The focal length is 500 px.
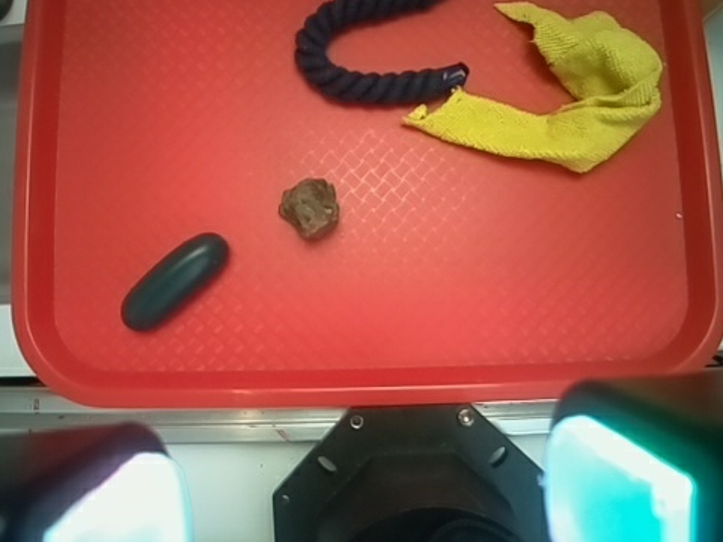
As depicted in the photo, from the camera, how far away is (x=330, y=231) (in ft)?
0.96

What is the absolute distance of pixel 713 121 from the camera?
0.28 m

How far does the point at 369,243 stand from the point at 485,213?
0.07 meters

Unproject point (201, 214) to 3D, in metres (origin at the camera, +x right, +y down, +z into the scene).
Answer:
(-0.095, -0.033, 0.294)

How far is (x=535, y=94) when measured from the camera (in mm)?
299

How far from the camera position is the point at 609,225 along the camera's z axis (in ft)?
0.95

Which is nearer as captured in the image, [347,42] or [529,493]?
[529,493]

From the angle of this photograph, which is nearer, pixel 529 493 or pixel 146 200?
pixel 529 493

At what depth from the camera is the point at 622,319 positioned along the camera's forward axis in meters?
0.29

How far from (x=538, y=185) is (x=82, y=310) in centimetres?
28.0

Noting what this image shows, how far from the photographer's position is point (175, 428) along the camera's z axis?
0.926ft

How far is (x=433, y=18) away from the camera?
0.995ft

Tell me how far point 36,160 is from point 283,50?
0.16 meters

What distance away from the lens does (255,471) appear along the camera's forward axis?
0.28 m

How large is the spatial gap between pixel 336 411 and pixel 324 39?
0.715ft

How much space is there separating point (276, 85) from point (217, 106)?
0.123ft

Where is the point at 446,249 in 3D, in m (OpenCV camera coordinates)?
(0.049, -0.013, 0.290)

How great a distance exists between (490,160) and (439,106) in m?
0.04

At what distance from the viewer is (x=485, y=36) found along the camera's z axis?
0.30 m

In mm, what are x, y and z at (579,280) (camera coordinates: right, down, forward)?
(128, 6, 288)
